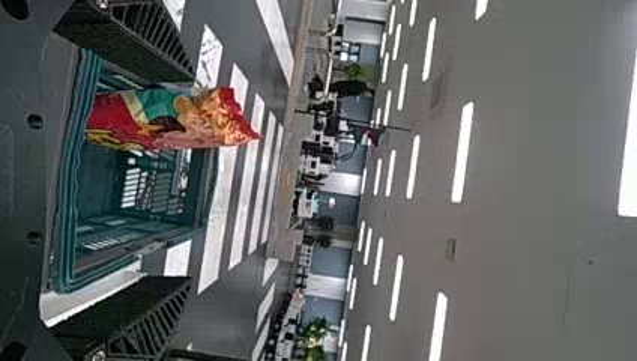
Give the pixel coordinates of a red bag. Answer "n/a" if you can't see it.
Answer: (164, 119)
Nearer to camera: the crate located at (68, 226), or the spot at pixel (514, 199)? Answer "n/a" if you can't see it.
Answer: The crate located at (68, 226) is closer.
